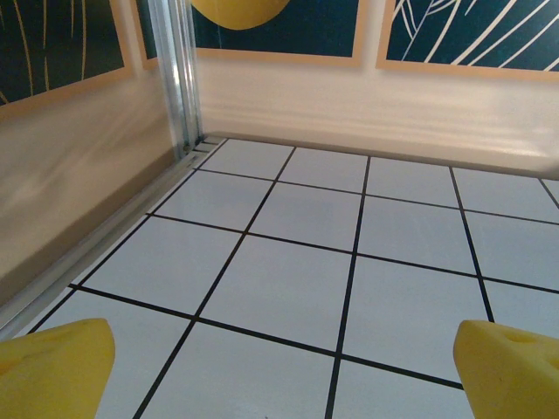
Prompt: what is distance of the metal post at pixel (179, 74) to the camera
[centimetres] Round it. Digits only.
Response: 48

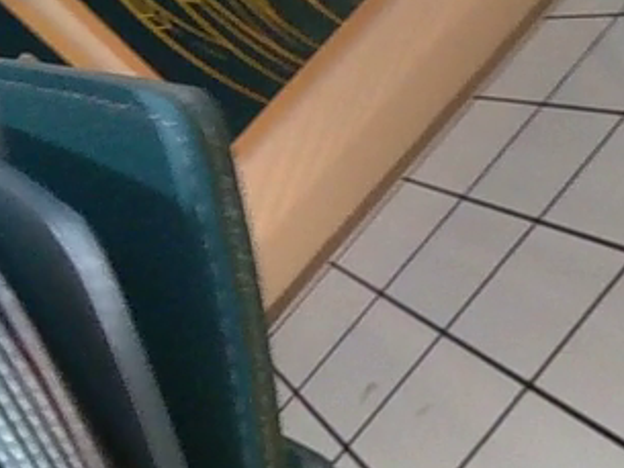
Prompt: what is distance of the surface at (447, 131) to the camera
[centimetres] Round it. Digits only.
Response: 73

